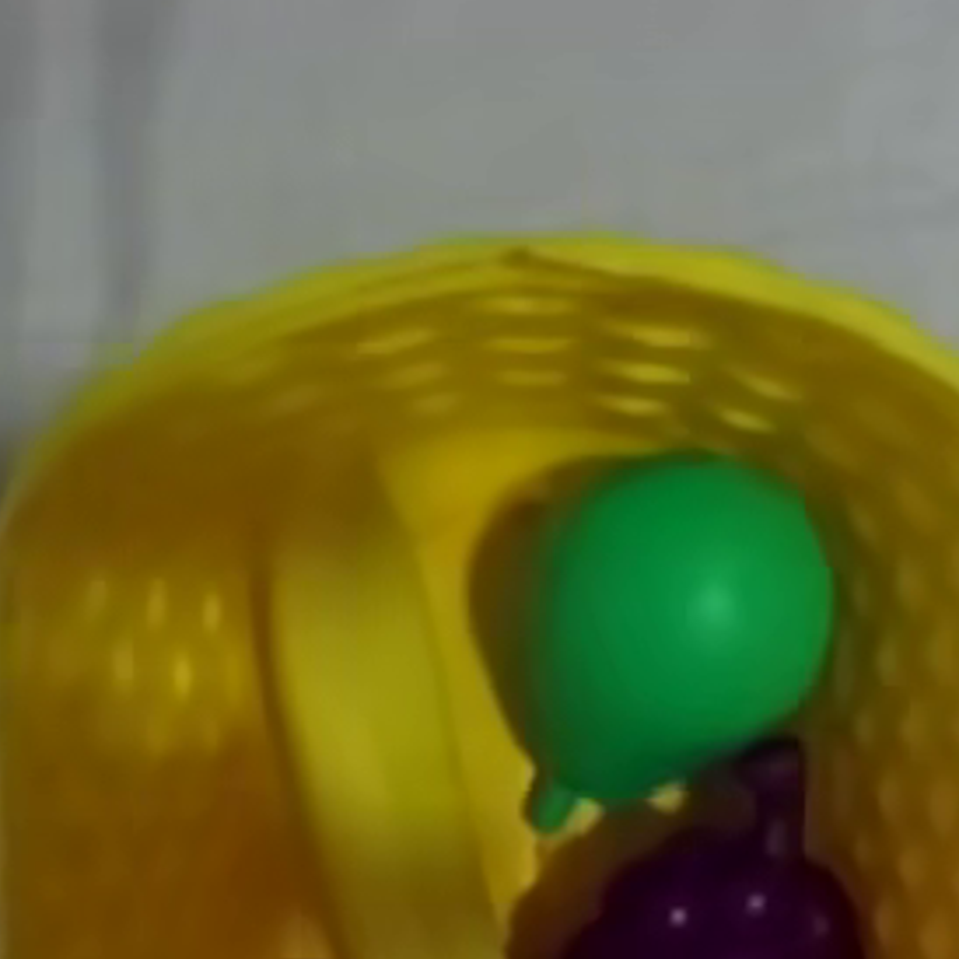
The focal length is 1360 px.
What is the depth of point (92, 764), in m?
0.259
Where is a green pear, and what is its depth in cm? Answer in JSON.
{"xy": [673, 614], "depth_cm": 27.4}
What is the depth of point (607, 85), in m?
0.337
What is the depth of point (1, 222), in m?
0.359
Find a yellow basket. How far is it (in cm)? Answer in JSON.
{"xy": [82, 771], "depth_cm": 25.6}
